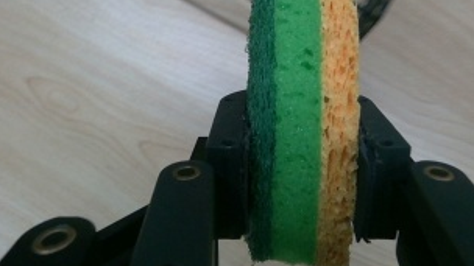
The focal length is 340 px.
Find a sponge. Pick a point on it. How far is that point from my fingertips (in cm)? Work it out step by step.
Where the fingertips would meet: pixel (291, 115), depth ≈ 11.2 cm
Sponge: pixel (303, 89), depth ≈ 7.8 cm
Forward = object depth - fingertip depth = 7.8 - 11.2 = -3.4 cm
Right of the fingertips ≈ 0.0 cm
Down from the fingertips ≈ -0.8 cm
Total distance = sqrt(forward^2 + right^2 + down^2) = sqrt((-3.4)^2 + 0.0^2 + (-0.8)^2) = 3.5 cm
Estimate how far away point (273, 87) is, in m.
0.08
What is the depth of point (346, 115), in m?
0.08
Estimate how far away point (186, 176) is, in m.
0.07
